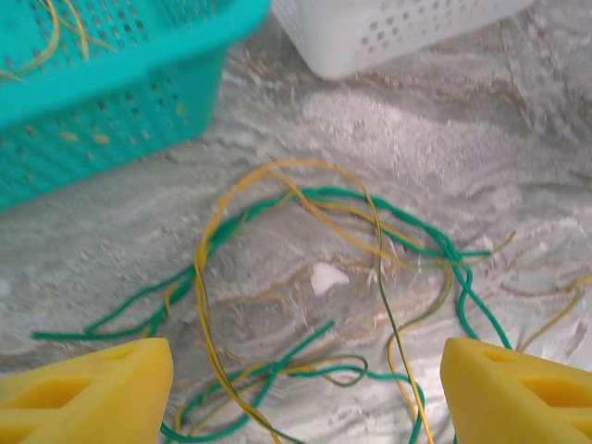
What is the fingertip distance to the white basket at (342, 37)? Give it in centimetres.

The gap is 17.9 cm.

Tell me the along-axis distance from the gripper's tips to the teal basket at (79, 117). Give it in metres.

Roughly 0.086 m.

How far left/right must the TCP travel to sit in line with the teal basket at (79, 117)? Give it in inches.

3.8 in to the left.

